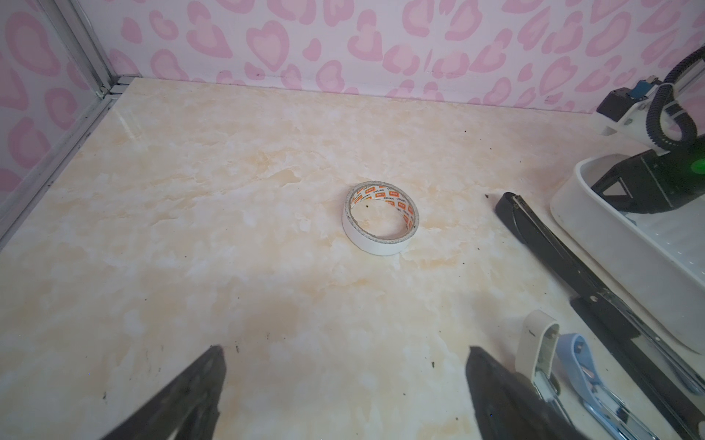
Rotating the picture 90 degrees counterclockwise, which would sit farther left, the small cream stapler @ (534, 343) or the long black stapler @ (564, 259)? Answer in JSON.
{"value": "the long black stapler"}
If the robot was trying to centre the small cream stapler @ (534, 343), did its aim overshoot to the right? Answer in JSON.
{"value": "no"}
